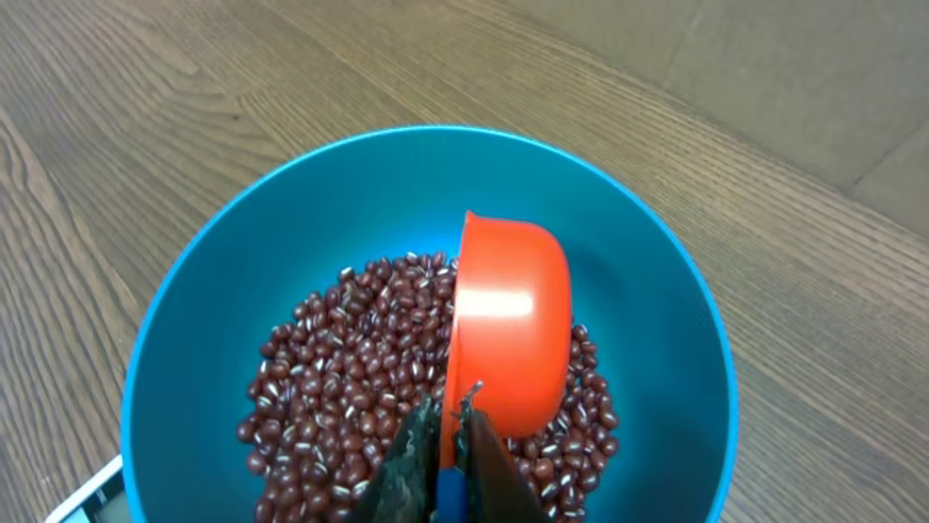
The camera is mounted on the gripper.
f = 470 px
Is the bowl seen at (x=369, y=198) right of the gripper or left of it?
Left.
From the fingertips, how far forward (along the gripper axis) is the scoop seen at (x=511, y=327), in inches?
0.9 in.
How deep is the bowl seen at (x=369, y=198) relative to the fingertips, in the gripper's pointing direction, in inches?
4.4 in.
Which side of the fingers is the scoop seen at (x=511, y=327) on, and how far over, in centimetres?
Right 1.2 cm.
